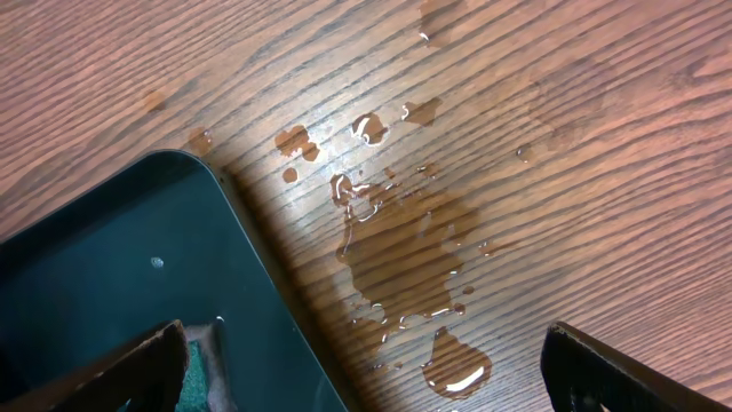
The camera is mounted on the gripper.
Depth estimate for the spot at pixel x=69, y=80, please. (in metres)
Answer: Around 0.209m.
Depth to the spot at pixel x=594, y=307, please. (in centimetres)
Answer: Around 21.0cm.
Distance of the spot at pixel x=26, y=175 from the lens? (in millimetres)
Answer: Around 215mm.
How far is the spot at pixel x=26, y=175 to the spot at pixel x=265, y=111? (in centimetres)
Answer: Around 14.8cm.
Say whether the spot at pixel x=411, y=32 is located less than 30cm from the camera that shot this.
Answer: Yes.
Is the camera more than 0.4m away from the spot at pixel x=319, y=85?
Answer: No.
